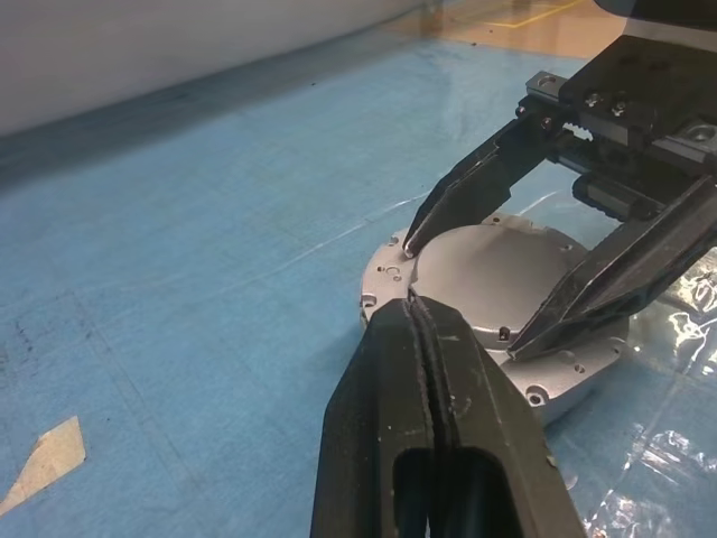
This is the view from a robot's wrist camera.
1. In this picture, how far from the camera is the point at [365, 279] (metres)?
0.169 m.
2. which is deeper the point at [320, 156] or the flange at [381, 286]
The point at [320, 156].
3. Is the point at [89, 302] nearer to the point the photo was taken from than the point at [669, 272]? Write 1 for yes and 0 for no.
0
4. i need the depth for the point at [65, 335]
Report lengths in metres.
0.224 m.
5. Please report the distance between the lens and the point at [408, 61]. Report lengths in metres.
0.568 m.
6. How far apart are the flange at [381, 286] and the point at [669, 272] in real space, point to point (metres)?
0.090 m.
